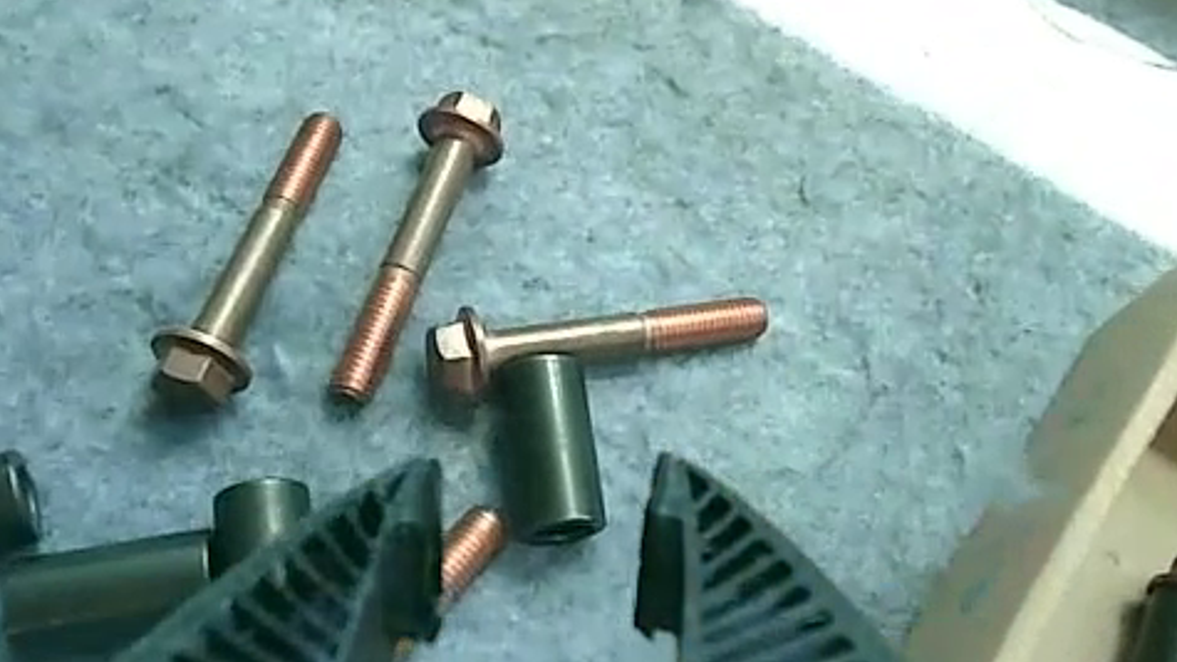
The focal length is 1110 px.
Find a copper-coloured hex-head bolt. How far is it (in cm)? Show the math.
Location: (462, 125)
Edge pixels: (370, 398), (474, 96)
Size in pixels = sqrt((474 - 370)^2 + (398 - 96)^2) = 319 px
Actual size ≈ 7.3 cm
Distance from the camera = focal length * actual size / size in pixels = 1110 * 7.3 / 319 = 25.4 cm
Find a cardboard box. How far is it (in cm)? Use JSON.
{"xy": [1123, 442], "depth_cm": 19.1}
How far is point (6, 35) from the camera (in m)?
0.27
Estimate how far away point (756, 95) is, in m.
0.29
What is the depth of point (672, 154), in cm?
27.4
